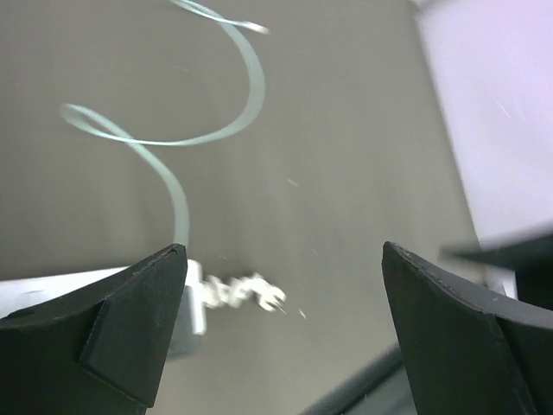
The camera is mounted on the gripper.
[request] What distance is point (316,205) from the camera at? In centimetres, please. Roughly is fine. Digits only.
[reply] 52
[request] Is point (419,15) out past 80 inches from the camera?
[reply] no
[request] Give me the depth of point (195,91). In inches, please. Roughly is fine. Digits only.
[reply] 17
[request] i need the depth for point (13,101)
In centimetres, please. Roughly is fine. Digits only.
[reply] 31
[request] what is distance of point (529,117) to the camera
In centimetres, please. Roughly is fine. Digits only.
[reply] 73
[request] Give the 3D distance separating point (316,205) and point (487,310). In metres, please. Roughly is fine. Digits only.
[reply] 0.44
